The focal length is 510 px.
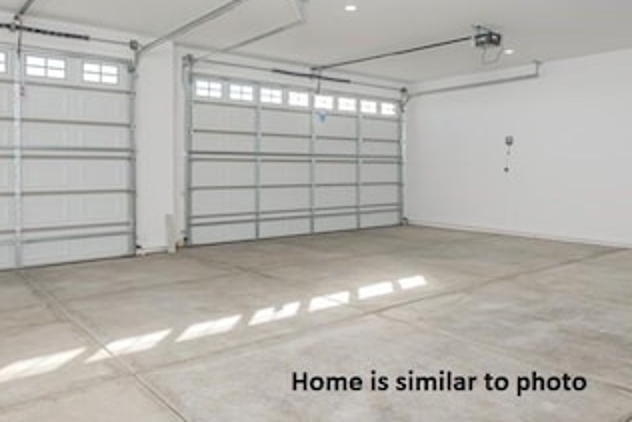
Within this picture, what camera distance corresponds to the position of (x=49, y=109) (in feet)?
22.0

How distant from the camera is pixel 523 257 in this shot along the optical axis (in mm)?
7002

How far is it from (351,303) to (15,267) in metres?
4.38

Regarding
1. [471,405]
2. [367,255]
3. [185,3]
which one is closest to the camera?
[471,405]

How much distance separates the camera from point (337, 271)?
6.25 meters

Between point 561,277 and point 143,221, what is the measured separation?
556cm

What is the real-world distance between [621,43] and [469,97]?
120 inches

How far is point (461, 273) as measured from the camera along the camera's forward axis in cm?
600

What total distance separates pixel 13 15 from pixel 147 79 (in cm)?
169

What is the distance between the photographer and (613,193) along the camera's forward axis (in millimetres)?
7754

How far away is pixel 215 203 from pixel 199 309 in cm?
403

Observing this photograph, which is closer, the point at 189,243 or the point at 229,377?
the point at 229,377

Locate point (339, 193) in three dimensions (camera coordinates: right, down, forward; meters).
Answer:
(0.51, -0.38, 10.09)

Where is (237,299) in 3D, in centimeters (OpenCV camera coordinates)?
(-71, 81, 494)

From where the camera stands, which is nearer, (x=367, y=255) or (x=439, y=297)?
(x=439, y=297)

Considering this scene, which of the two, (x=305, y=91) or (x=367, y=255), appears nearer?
(x=367, y=255)

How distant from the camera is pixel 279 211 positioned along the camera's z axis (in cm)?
925

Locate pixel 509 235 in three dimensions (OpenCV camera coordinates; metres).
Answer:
(3.60, 0.43, 9.21)

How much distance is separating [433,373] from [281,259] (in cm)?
421

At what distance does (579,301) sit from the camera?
4.65 meters

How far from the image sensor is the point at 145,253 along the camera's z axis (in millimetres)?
7578

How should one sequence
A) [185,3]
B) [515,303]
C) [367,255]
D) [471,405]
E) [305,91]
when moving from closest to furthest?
1. [471,405]
2. [515,303]
3. [185,3]
4. [367,255]
5. [305,91]

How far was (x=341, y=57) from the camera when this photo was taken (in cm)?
847
